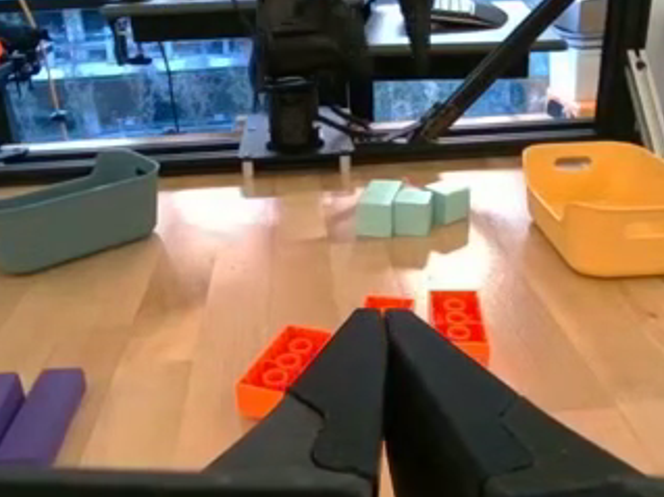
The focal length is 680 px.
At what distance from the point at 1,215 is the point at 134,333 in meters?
0.155

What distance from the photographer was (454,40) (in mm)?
1108

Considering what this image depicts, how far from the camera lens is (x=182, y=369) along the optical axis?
1.370 feet

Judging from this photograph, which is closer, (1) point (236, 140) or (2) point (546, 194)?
(2) point (546, 194)

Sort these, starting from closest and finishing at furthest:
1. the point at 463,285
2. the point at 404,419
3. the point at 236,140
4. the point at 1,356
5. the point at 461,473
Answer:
the point at 461,473 < the point at 404,419 < the point at 1,356 < the point at 463,285 < the point at 236,140

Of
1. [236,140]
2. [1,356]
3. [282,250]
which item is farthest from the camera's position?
[236,140]

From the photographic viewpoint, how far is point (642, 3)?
2.313 feet

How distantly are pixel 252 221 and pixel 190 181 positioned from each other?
0.137 m

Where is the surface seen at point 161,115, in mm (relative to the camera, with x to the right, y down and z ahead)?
(-879, -686, 3419)

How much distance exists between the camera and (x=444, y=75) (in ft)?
3.672

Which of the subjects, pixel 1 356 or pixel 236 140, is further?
pixel 236 140

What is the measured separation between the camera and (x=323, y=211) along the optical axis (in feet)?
2.088

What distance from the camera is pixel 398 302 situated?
0.462 meters

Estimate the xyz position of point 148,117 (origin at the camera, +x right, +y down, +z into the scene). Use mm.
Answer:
(-944, -676, 3421)

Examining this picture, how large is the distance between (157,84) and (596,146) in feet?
10.100

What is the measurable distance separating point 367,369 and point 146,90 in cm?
352.2

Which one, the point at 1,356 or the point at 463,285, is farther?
the point at 463,285

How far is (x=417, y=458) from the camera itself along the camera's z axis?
0.080 m

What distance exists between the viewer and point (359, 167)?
743 mm

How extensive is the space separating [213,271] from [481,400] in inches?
18.77

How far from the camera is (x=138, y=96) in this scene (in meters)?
3.379

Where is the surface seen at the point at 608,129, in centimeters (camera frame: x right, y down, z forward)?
(31.2, -13.5, 76.0)

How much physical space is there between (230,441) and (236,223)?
28.8 centimetres
